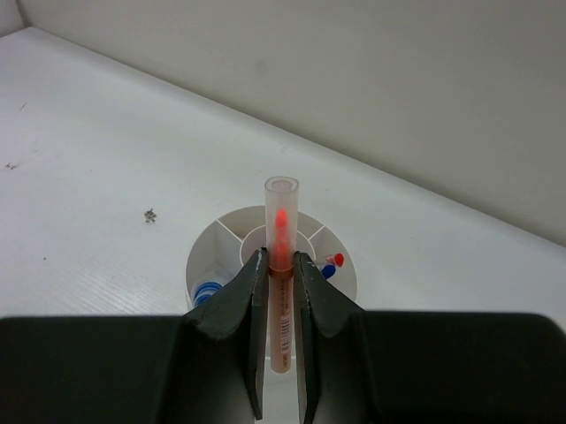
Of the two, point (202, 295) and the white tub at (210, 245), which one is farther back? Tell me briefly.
The white tub at (210, 245) lies farther out.
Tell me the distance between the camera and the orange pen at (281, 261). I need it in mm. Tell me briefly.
Estimated at 140 millimeters.
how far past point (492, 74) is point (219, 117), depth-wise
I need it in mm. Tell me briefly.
I'd say 168 millimeters.
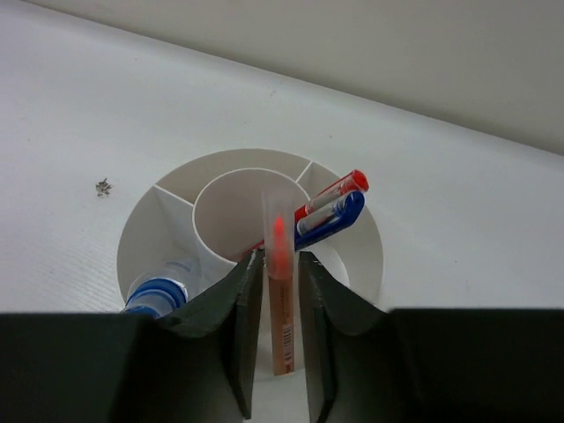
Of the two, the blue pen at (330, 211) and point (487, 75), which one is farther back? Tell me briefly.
Point (487, 75) lies farther out.
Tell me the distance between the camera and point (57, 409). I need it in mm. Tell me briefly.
Estimated at 32 millimeters.
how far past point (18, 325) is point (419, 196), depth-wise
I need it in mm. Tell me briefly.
I'd say 315 millimeters.
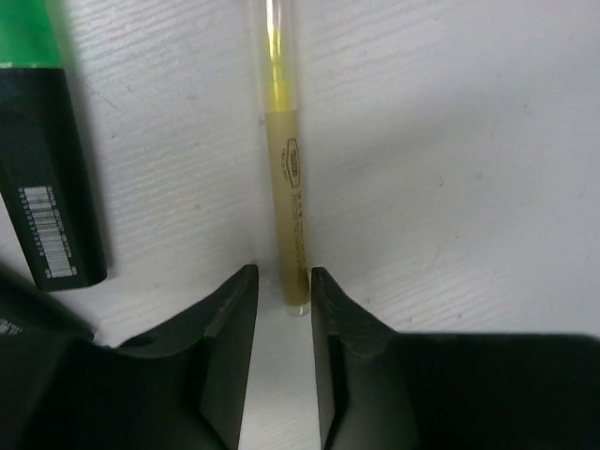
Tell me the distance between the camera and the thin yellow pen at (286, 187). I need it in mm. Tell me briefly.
Estimated at 136 millimeters.
